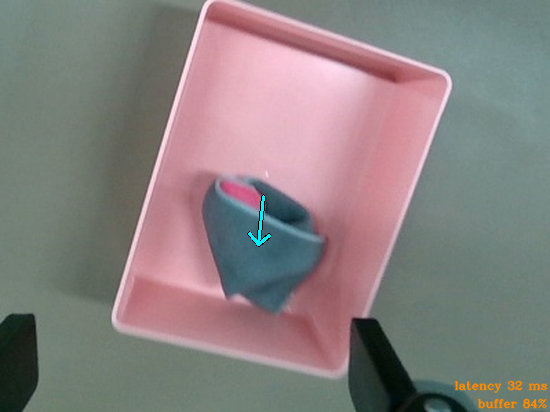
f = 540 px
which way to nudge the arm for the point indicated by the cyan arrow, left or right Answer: Right.
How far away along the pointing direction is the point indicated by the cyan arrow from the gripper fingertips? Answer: 37.8 centimetres.
